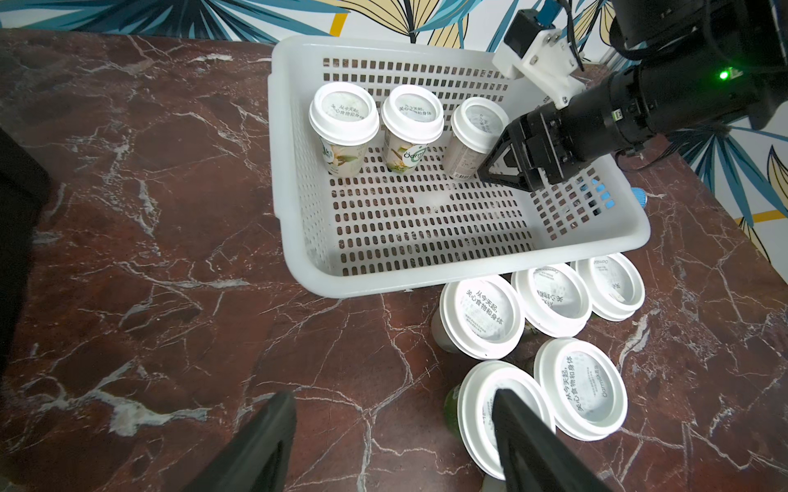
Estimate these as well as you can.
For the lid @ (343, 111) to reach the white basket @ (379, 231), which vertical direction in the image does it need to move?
Down.
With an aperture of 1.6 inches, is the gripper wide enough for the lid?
No.
